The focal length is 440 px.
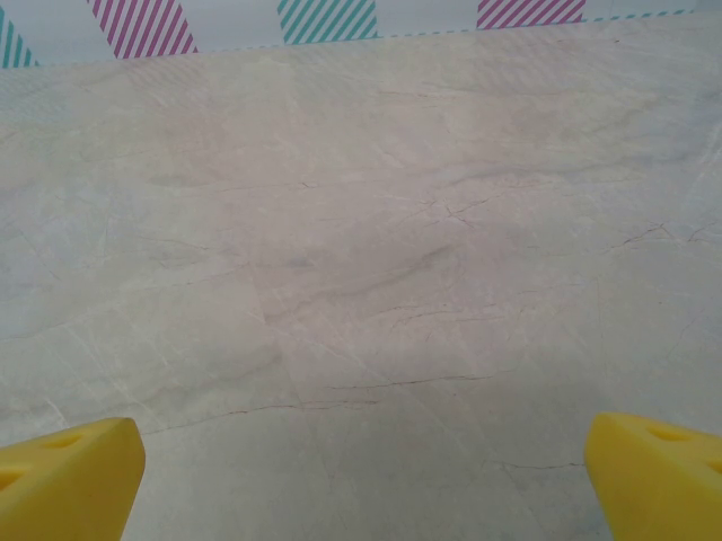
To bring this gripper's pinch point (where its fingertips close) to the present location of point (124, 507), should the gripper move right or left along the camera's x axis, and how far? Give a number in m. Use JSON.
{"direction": "left", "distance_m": 0.048}

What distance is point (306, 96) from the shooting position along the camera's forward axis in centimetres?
33.0

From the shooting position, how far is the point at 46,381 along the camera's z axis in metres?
0.195

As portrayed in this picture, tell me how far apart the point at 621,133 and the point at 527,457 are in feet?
0.681

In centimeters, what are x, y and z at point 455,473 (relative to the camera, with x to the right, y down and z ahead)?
(3.4, 7.0, 15.2)

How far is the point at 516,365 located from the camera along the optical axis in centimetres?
17.5

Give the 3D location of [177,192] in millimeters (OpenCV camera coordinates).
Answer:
(-110, -49, 272)

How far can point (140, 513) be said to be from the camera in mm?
156

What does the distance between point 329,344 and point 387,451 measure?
2.02 inches

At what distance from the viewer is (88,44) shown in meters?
0.431

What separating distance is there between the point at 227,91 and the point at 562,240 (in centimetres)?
27.5

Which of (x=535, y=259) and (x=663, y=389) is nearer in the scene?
(x=663, y=389)

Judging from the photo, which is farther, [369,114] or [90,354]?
[369,114]

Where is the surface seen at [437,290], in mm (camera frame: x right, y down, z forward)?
(37, 8, 203)

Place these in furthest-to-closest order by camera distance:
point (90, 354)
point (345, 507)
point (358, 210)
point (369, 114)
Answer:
point (369, 114) → point (358, 210) → point (90, 354) → point (345, 507)

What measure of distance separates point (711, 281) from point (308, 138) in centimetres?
23.2

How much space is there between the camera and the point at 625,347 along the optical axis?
17.5 cm

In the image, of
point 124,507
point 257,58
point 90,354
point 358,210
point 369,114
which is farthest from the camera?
point 257,58

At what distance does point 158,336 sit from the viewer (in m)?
0.204

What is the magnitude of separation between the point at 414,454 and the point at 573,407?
0.061m

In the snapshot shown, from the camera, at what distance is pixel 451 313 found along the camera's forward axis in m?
0.194

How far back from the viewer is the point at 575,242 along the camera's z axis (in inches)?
8.34

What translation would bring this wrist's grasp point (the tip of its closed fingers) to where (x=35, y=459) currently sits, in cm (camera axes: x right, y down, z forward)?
(-5.5, -0.4, -1.9)

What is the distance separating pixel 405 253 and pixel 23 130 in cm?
33.1

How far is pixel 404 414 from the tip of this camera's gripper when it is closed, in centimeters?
7.9

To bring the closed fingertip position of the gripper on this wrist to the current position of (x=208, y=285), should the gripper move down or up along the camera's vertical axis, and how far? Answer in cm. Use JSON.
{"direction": "up", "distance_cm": 2.8}
